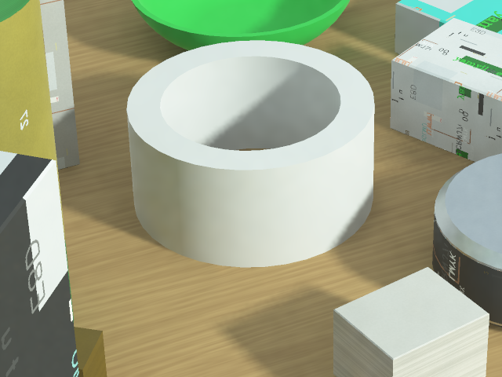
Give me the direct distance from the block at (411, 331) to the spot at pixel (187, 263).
roughly 126 mm
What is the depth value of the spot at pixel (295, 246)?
roughly 717 mm
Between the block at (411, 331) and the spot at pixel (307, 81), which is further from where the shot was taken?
the spot at pixel (307, 81)
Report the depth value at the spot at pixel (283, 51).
roughly 769 mm
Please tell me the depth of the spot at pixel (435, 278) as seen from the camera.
roughly 657 mm
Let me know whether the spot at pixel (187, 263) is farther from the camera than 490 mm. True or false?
true
